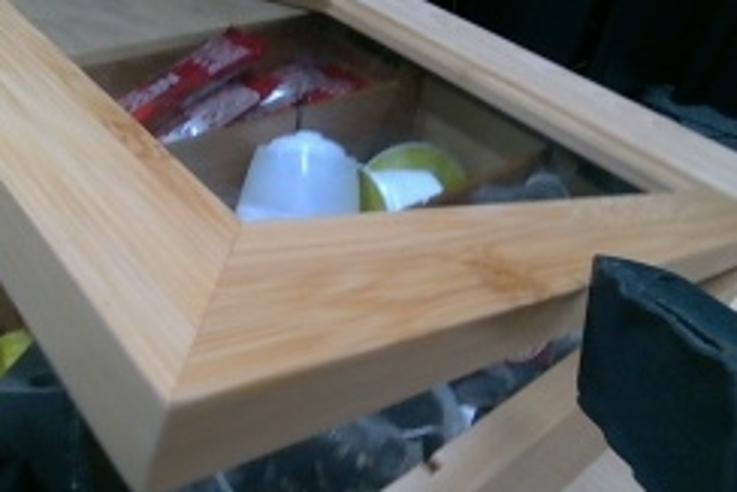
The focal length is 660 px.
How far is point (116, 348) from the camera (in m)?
0.06
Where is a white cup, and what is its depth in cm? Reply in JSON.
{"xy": [303, 179], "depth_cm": 22.6}
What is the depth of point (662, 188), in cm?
23.0
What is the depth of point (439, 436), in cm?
17.1
